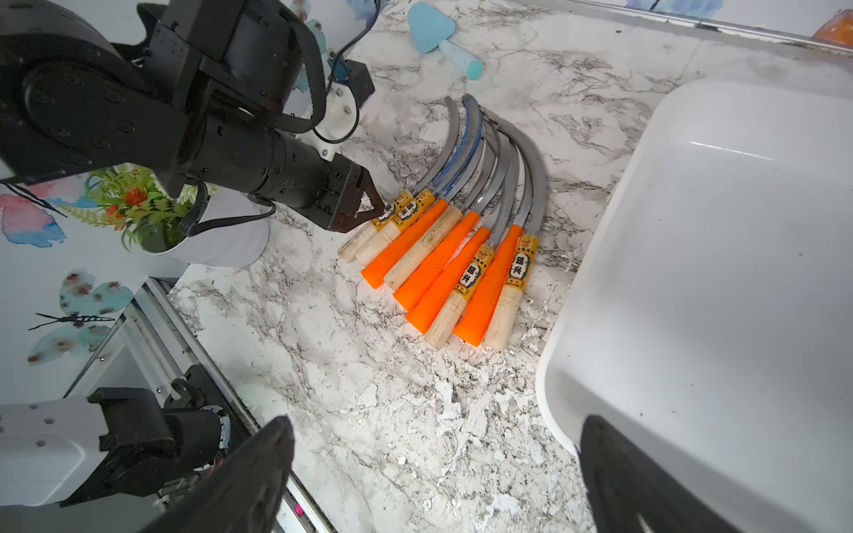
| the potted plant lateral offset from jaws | 30.9 centimetres to the left |
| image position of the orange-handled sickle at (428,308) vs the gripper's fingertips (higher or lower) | higher |
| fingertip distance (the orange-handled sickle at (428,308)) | 26.1 centimetres |
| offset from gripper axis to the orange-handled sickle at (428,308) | 0.2 centimetres to the left; 11.4 centimetres down |
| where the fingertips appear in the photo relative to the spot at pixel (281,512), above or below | above |
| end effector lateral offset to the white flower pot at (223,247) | 28.3 centimetres to the left |
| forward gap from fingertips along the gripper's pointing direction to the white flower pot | 31.0 centimetres |
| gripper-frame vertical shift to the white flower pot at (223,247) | 7.5 centimetres down |
